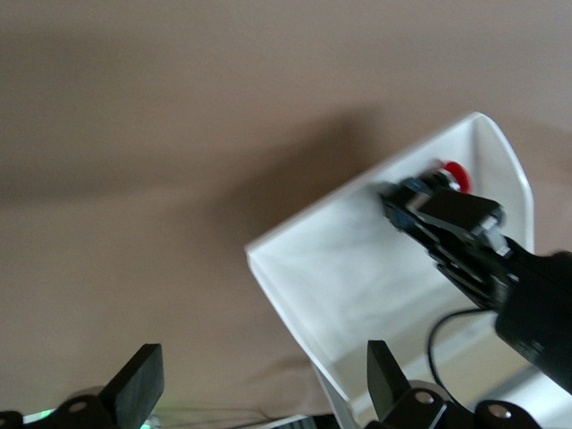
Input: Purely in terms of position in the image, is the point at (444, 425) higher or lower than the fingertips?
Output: Lower.
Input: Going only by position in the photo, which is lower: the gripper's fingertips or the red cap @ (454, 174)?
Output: The gripper's fingertips.
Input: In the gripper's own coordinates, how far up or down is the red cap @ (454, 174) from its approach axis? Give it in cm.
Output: 9.0 up
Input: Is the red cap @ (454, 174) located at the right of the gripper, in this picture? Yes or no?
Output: Yes.
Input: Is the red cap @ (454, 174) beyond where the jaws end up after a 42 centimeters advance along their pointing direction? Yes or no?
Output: No.
